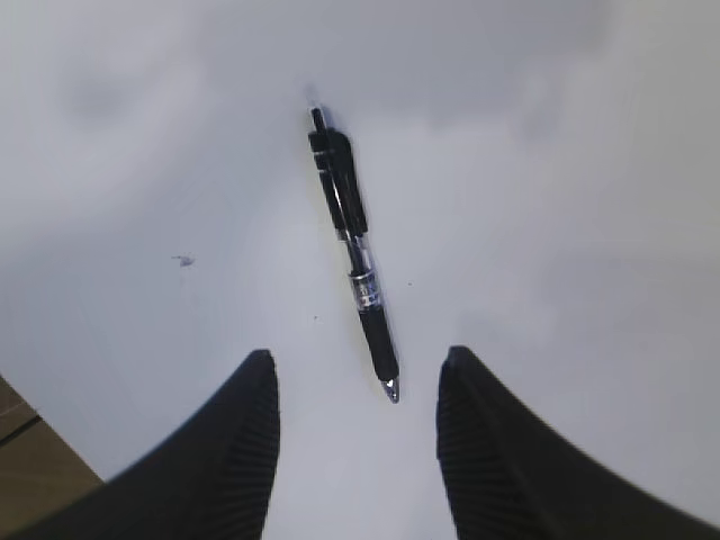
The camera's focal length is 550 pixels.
fingertip plane to the pen located at (329, 143) ... 12.3 centimeters
required vertical fingertip shift to the pen located at (329, 143), wrist frame ... up 1.9 centimeters
the pen located at (329, 143) lateral position vs fingertips ... left 0.9 centimeters
